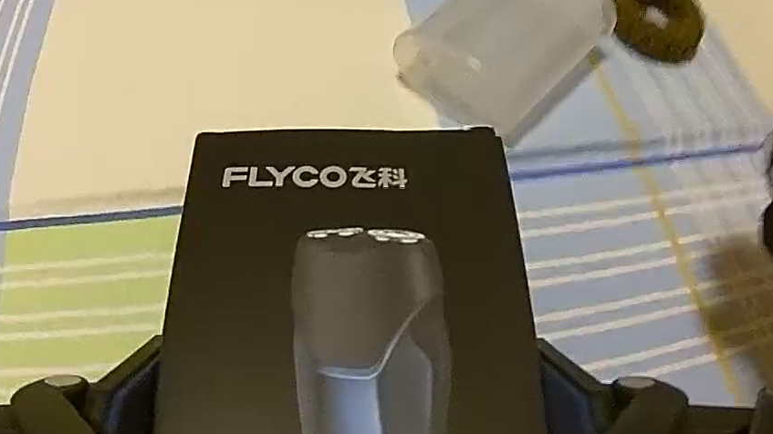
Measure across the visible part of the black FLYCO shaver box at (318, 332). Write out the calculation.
Physical size ≈ 7.4 cm
Opposite edges: (163, 333), (533, 331)
Apparent size = √((533 - 163)² + (333 - 331)²) = 370 px
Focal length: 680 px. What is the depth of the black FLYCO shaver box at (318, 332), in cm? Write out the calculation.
Distance = focal length × physical size / apparent size = 680 × 7.4 / 370 = 13.6 cm
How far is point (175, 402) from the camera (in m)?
0.122
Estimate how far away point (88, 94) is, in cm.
23.1
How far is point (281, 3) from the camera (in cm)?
26.3
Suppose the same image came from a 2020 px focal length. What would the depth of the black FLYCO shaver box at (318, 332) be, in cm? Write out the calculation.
Distance = focal length × physical size / apparent size = 2020 × 7.4 / 370 = 40.4 cm
